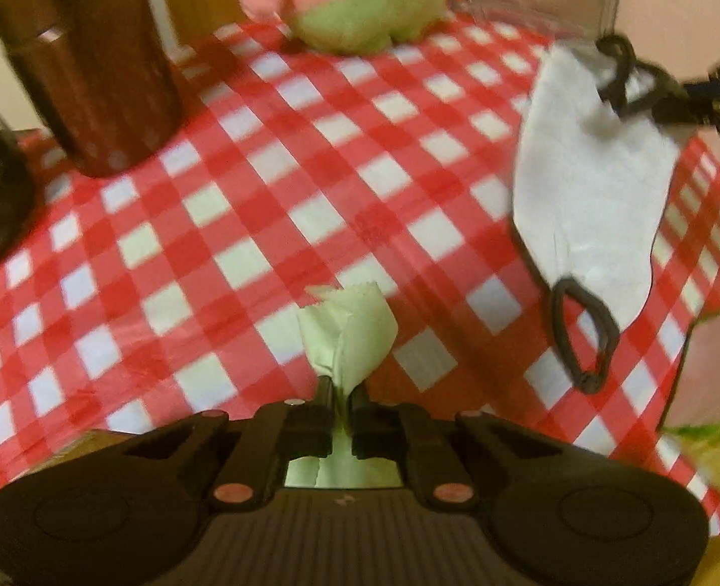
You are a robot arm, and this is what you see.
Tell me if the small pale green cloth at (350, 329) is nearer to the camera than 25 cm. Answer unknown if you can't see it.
yes
